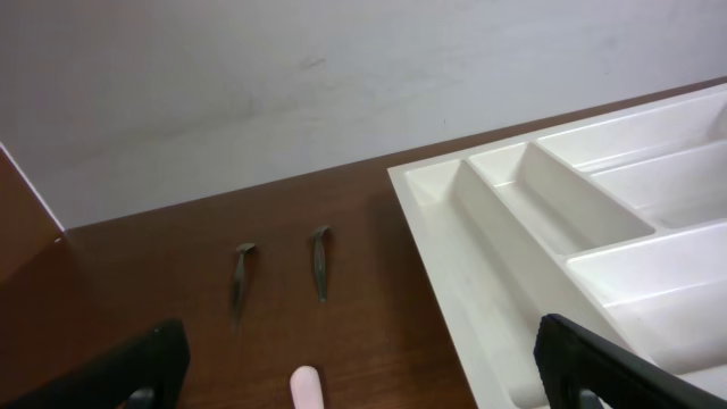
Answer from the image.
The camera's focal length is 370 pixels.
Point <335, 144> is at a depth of 0.624 m.
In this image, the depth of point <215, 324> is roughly 0.362 m.
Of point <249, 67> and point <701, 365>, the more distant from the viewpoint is point <249, 67>.
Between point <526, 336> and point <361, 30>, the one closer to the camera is point <526, 336>.
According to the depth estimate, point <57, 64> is 0.542 m from the camera.
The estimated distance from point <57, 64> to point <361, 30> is 0.455 m.
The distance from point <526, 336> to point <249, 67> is 0.514 m.
